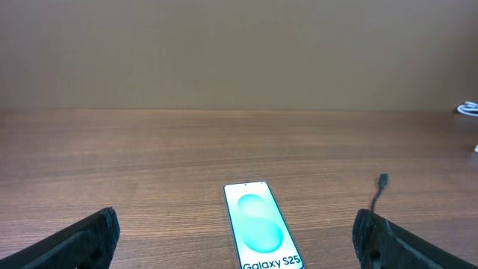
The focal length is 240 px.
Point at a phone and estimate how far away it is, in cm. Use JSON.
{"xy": [266, 247], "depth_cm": 27.7}
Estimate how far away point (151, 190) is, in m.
0.355
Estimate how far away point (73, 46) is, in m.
0.505
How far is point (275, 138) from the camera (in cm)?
51.7
